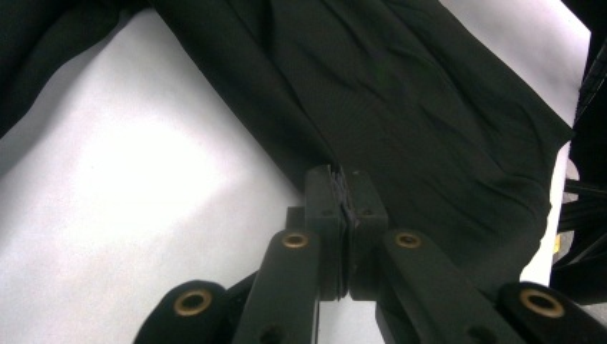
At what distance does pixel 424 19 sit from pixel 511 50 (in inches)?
4.35

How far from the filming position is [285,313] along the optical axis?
51 millimetres

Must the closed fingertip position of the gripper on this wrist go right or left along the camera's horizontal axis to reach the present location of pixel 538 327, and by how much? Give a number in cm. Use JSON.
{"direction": "right", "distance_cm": 2.9}

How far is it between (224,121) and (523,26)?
1.021 ft

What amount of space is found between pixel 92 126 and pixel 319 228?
122 mm

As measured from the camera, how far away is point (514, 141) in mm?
228

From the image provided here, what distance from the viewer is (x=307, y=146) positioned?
13.4 centimetres

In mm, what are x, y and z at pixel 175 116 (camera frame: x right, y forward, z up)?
(-64, 155, 28)

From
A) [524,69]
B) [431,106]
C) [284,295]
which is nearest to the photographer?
[284,295]

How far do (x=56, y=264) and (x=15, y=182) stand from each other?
0.04 meters

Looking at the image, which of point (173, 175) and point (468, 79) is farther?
point (468, 79)

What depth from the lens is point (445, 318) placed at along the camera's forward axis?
0.163 ft

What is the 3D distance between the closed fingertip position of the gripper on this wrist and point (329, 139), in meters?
0.06

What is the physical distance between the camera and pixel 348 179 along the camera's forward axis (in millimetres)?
96

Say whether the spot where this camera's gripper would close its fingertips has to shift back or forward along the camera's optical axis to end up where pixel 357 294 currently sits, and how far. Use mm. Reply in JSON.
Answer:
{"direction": "back", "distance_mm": 33}

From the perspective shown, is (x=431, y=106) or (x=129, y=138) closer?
(x=129, y=138)

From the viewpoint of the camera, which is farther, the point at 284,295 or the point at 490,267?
the point at 490,267

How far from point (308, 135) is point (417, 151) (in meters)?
0.09

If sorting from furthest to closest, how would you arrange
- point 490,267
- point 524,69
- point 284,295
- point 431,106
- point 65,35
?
point 524,69
point 431,106
point 490,267
point 65,35
point 284,295

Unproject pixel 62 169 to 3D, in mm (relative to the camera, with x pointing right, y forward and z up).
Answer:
(-103, 131, 1)

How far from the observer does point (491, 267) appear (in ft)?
0.56

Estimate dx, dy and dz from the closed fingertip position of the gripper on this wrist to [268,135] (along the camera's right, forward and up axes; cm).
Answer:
(-2.5, 2.4, 2.4)

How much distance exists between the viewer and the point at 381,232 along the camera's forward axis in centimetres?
7.7

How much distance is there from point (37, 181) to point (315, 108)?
0.13m

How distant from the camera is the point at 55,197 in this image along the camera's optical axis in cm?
12.7

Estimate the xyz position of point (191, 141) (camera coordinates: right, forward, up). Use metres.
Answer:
(-0.056, 0.155, 0.015)

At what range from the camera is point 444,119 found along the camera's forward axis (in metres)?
0.20
